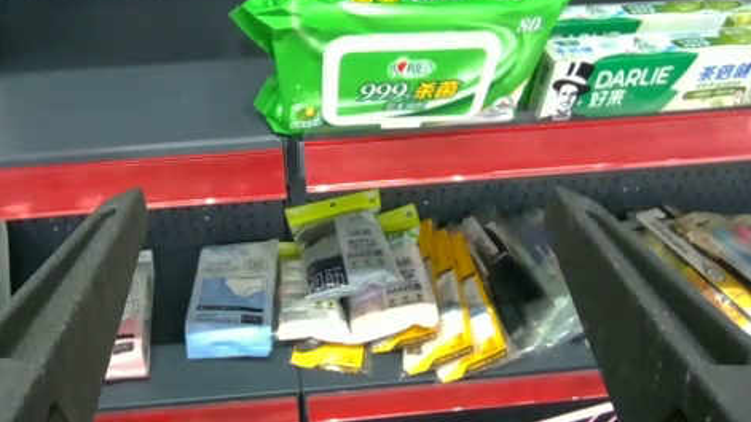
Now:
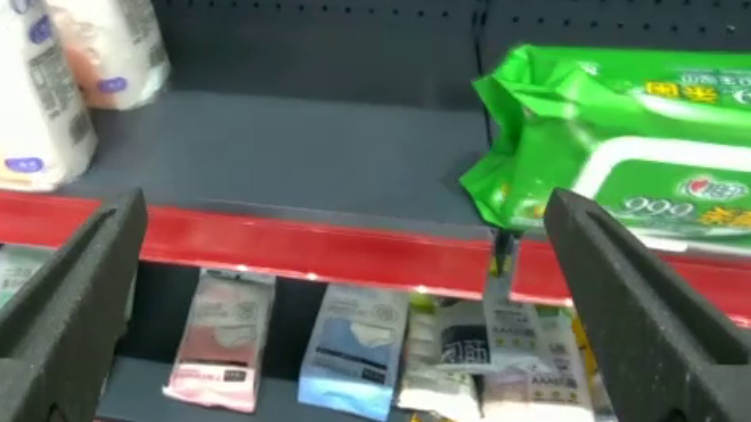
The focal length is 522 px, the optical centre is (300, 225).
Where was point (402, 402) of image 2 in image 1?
[281, 335]
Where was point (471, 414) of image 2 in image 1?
[341, 332]
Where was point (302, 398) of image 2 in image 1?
[191, 355]
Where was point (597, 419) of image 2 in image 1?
[441, 311]
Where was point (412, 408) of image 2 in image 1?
[291, 339]
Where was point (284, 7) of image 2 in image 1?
out of view
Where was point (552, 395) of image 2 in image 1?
[403, 300]
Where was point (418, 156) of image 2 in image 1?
[221, 95]
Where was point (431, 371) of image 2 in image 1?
[302, 304]
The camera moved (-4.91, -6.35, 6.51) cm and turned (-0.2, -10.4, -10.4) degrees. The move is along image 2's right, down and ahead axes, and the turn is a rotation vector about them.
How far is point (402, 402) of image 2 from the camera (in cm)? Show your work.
Same point in image 1: (281, 335)
Lens distortion: small
Corrected for the turn = (281, 335) rotated by (0.2, 10.4, 10.4) degrees = (356, 337)
Parallax in y = 337 - 402 = -65 px
Pixels from centre = 337 - 225 = 112 px
Depth = (focal length * move down - pixels from centre * move ahead) / parallax = (522 * (-6.35) - 112 * 6.51) / (-65) = (-3314.7 - 729.12) / (-65) = -4043.82 / (-65) = 62.2 cm
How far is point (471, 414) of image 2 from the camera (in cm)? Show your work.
Same point in image 1: (341, 332)
Lens distortion: small
Corrected for the turn = (341, 332) rotated by (0.2, 10.4, 10.4) degrees = (417, 348)
Parallax in y = 348 - 414 = -66 px
Pixels from centre = 348 - 225 = 123 px
Depth = (focal length * move down - pixels from centre * move ahead) / parallax = (522 * (-6.35) - 123 * 6.51) / (-66) = (-3314.7 - 800.73) / (-66) = -4115.43 / (-66) = 62.4 cm
